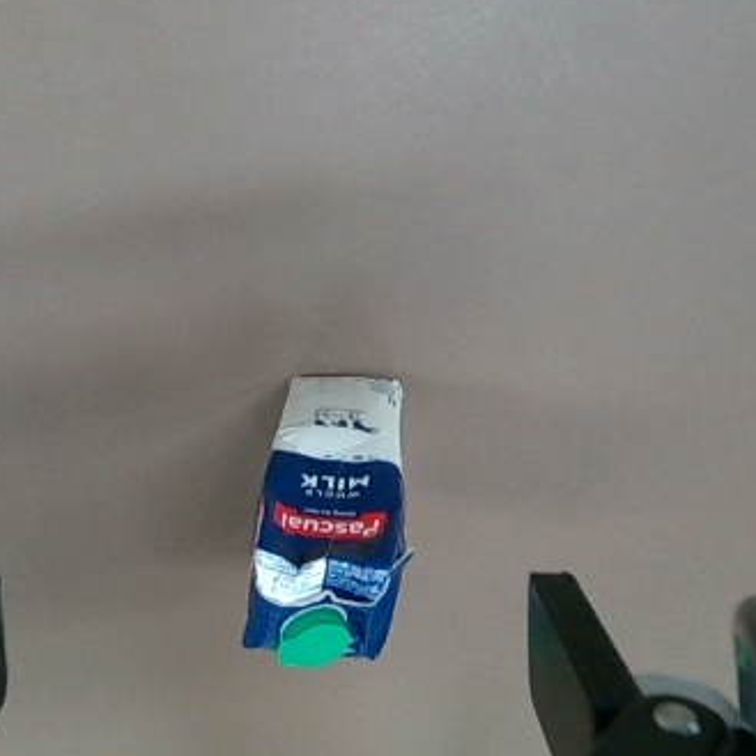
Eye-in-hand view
I'm curious how wide the milk located at (332, 513) is.
About 7 centimeters

i need the depth for the milk located at (332, 513)
About 44 centimeters

